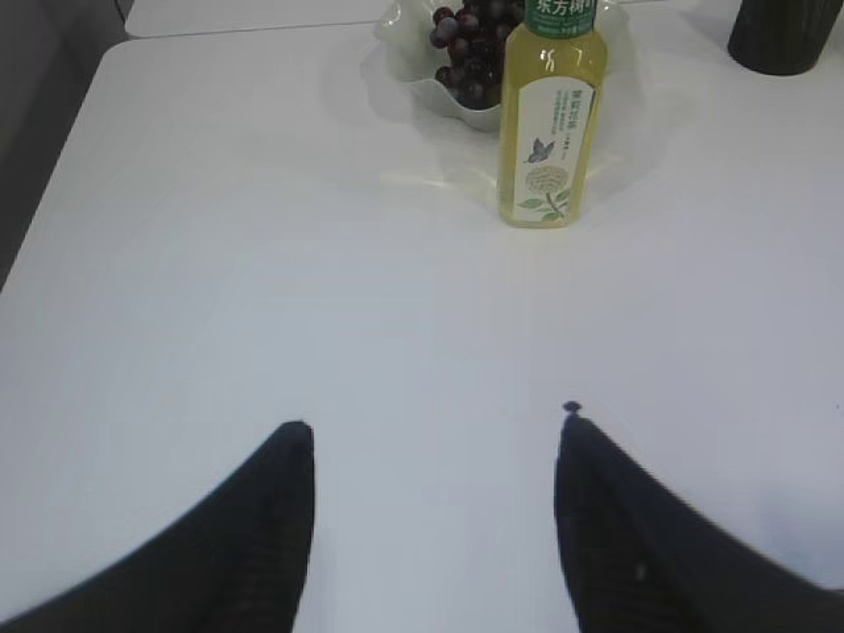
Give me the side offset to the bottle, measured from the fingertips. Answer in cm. right 7.7
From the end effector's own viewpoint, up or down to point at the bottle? up
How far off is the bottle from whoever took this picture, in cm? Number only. 40.3
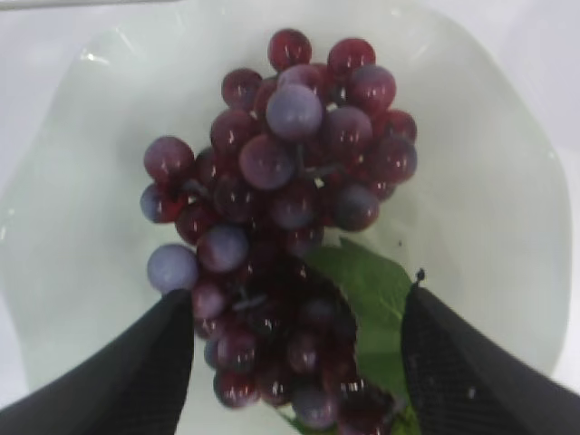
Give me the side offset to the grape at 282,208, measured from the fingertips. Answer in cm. left 0.5
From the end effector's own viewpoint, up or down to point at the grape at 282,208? up
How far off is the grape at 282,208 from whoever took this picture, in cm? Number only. 15.0
